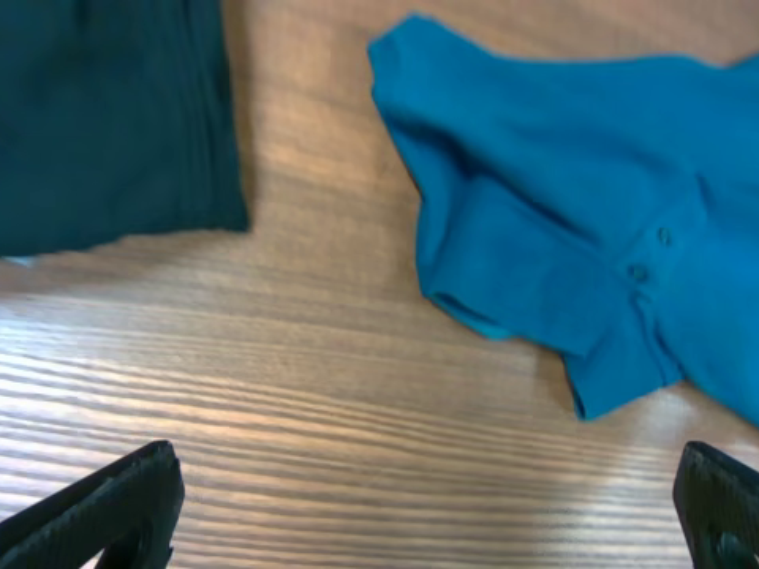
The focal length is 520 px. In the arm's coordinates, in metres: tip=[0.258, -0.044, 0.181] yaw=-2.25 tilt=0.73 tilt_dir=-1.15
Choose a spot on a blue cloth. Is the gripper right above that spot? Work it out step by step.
Blue cloth: pixel (679, 218)
Where the gripper would land: (292, 410)
Offset right in the picture ≈ 0.281 m
Offset up in the picture ≈ 0.141 m
Picture right, in the arm's axes = (cos(yaw), sin(yaw)) = (cos(-2.25), sin(-2.25)) = (-0.628, -0.778)
Picture up, in the arm's axes = (-sin(yaw), cos(yaw)) = (0.778, -0.628)
Move = offset right × picture right + offset up × picture up = 0.281 × (-0.628, -0.778) + 0.141 × (0.778, -0.628) = (-0.067, -0.307) m
New position = tip + move = (0.258, -0.044) + (-0.067, -0.307) = (0.191, -0.351) m
Length of the move = √((-0.067)² + (-0.307)²) = 0.314 m
Lined up (within 0.02 m)? 0.314 ≥ 0.02, so no
